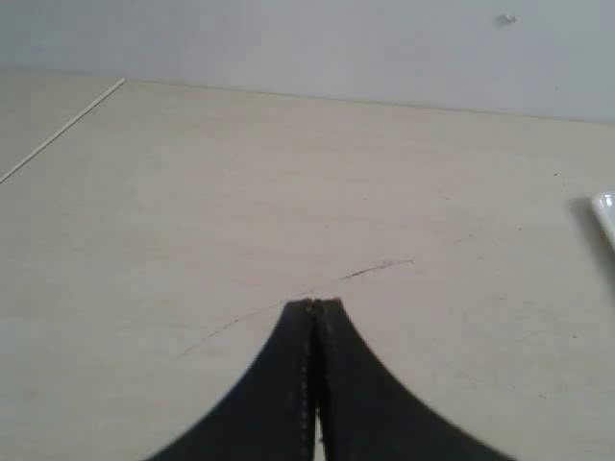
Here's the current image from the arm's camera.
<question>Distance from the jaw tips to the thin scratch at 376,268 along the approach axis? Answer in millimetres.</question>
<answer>Estimated 247 millimetres.</answer>
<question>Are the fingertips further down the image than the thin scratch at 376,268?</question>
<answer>Yes.</answer>
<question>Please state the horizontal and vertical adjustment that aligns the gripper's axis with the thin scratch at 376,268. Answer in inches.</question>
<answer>Shift 2.2 inches right and 4.4 inches down.</answer>
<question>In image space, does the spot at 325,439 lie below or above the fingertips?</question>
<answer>The spot at 325,439 appears below the fingertips in the photo.</answer>
